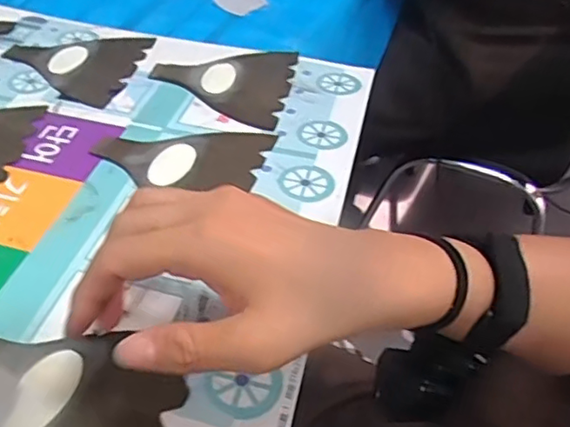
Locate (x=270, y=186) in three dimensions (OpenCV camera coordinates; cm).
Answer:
(-1.1, -1.9, 41.9)

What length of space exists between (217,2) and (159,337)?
19.15 inches

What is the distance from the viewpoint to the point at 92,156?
430 mm

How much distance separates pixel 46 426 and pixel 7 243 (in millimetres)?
138

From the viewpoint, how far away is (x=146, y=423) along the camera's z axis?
282 mm

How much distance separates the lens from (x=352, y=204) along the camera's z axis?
145.6 cm

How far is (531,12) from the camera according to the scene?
800 millimetres

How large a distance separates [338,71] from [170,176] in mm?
207

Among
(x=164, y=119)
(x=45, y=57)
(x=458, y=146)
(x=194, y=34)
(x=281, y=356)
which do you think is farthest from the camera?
(x=458, y=146)

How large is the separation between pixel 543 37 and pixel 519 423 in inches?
27.59

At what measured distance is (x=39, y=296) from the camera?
1.093ft

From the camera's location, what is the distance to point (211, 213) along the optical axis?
24.9 cm

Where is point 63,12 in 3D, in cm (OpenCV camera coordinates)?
(-23.5, -21.3, 59.9)

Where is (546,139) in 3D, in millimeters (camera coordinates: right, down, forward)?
(402, -115, 933)

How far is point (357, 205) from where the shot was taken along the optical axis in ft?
4.752

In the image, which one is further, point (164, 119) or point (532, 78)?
point (532, 78)

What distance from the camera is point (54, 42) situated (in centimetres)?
56.0

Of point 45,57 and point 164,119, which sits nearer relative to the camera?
point 164,119

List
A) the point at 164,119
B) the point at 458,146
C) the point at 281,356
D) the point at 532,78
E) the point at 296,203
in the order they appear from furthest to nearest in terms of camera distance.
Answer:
the point at 458,146
the point at 532,78
the point at 164,119
the point at 296,203
the point at 281,356

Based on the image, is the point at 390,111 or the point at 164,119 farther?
the point at 390,111

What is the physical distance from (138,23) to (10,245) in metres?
0.320

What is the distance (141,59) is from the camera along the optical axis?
544 mm

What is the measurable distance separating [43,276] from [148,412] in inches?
4.52
